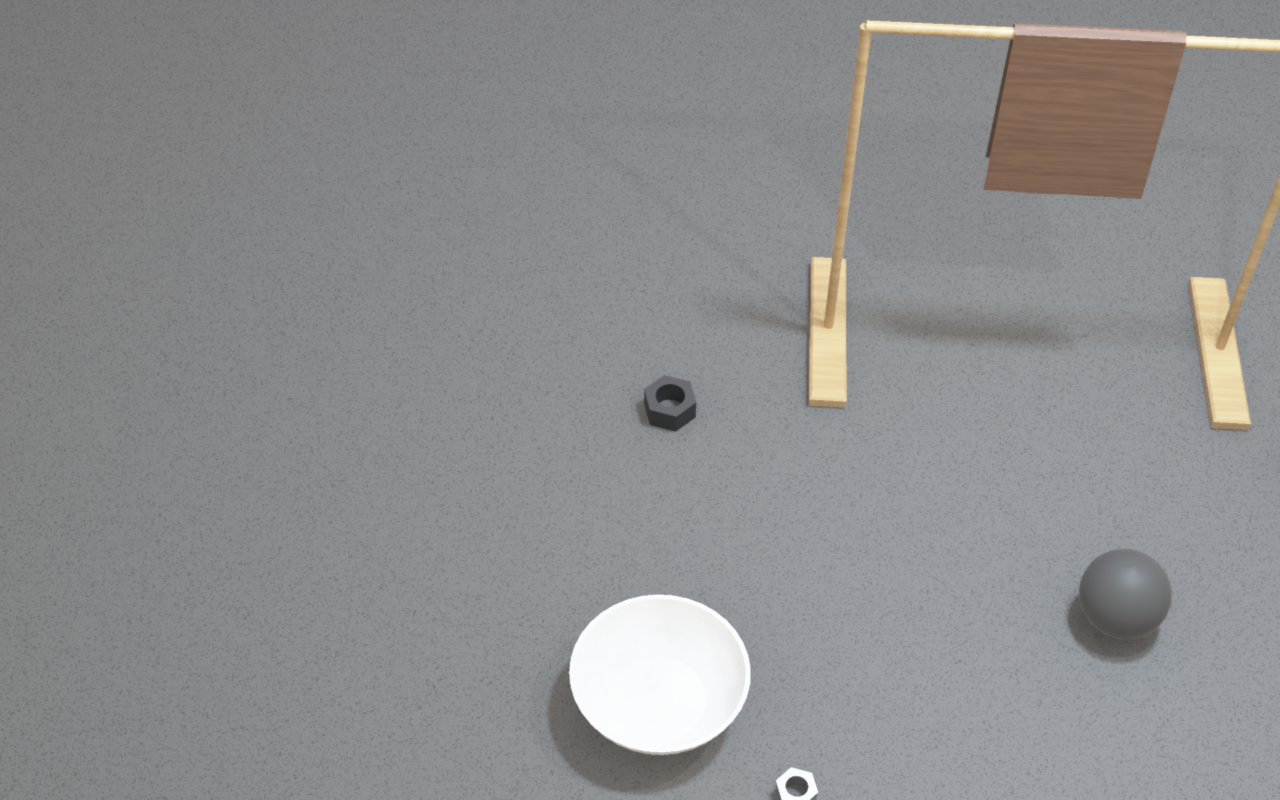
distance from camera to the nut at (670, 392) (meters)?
1.52 m
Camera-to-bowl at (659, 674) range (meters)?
1.36 m
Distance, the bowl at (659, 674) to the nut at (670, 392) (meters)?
0.26 m
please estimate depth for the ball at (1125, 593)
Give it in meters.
1.34 m
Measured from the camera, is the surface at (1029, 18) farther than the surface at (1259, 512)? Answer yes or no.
Yes
